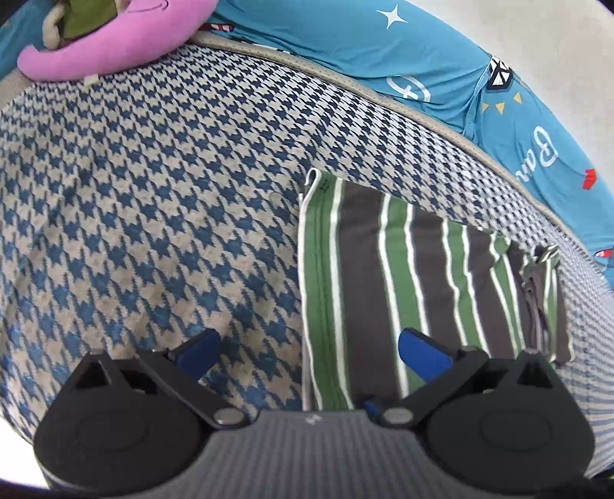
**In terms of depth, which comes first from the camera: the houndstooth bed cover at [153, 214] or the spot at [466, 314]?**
houndstooth bed cover at [153, 214]

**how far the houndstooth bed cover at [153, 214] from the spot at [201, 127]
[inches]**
4.5

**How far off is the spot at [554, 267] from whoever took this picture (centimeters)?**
28.7

